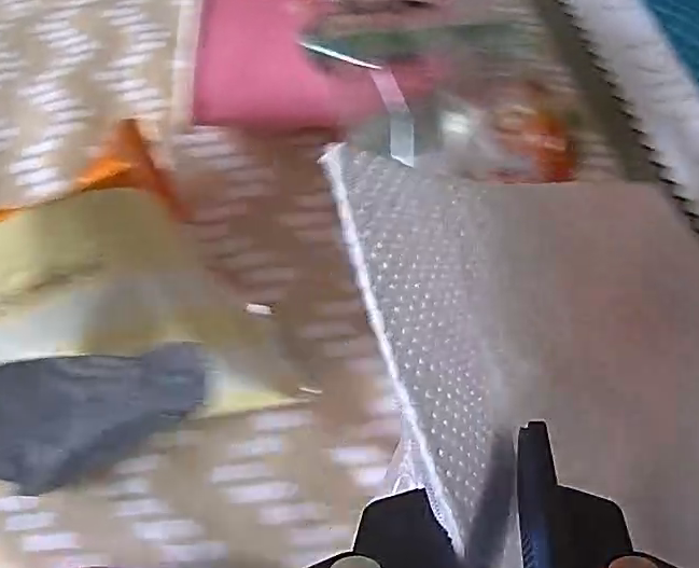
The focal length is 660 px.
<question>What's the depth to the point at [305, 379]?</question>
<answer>196 millimetres.</answer>
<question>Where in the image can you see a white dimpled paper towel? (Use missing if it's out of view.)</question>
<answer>[591, 336]</answer>
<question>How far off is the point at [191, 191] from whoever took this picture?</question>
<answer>228 millimetres.</answer>
